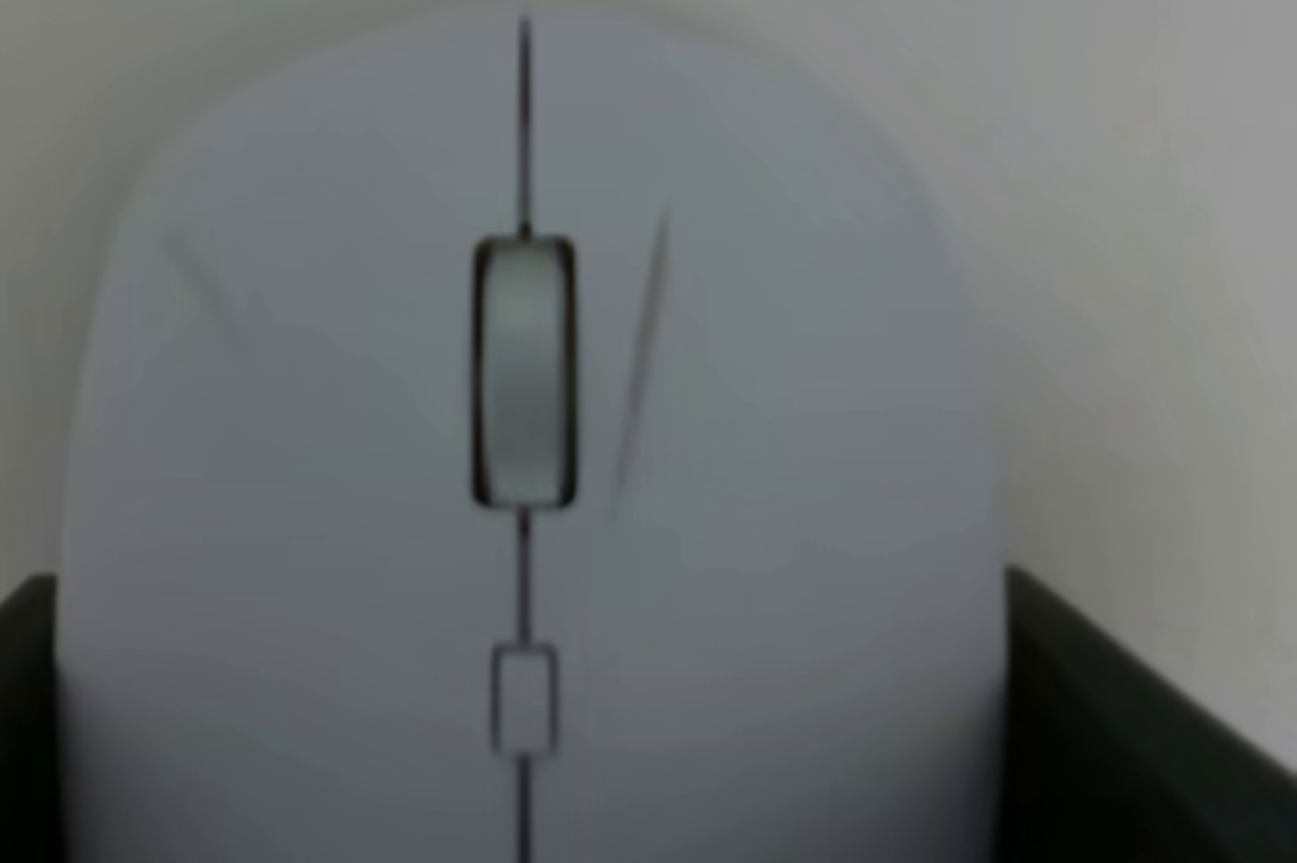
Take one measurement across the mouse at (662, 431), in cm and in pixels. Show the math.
Physical size ≈ 5.3 cm
Endpoints: (74, 431), (993, 431)
Size in the image = 993 - 74 = 919 px
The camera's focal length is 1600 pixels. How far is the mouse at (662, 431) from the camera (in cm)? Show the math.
Distance = focal length · physical size / size in the image = 1600 · 5.3 / 919 = 9.2 cm
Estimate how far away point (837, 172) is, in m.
0.094
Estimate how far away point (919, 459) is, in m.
0.091
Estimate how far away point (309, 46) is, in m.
0.111
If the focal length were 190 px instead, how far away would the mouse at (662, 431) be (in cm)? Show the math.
Distance = focal length · physical size / size in the image = 190 · 5.3 / 919 = 1.1 cm
